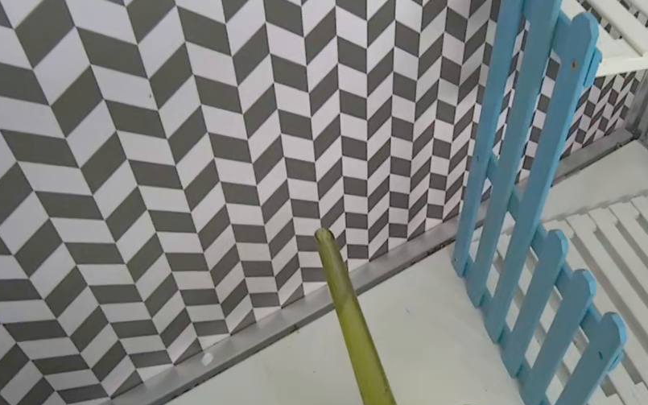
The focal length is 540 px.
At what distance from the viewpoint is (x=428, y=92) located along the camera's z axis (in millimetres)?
479

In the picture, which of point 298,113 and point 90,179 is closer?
point 90,179

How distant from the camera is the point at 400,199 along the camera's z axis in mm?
547

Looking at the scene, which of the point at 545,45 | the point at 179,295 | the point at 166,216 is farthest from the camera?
the point at 179,295

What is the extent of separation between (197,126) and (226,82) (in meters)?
0.03

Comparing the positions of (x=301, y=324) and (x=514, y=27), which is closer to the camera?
(x=514, y=27)

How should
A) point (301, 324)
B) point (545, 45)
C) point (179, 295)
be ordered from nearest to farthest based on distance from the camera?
point (545, 45) < point (179, 295) < point (301, 324)

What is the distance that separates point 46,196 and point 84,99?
6.4 cm

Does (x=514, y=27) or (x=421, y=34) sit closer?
(x=514, y=27)

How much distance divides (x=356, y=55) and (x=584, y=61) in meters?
0.18

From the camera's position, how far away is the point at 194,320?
49.3 cm

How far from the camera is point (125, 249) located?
1.362 ft

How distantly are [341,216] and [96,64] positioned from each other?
24.5 cm

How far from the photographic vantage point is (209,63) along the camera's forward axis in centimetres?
36.3

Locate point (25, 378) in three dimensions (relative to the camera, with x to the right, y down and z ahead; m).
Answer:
(-0.208, 0.121, 0.435)

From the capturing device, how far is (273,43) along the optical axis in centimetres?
37.7

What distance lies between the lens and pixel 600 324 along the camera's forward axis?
0.33 meters

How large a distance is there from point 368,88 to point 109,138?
18.9cm

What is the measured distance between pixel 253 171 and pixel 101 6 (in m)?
0.15

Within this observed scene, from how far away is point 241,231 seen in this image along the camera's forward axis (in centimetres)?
46.2

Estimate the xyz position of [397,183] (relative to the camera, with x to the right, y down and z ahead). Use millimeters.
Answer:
(77, -16, 529)

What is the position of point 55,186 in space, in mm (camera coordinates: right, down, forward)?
(-154, -7, 363)

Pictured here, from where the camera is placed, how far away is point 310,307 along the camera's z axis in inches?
21.20
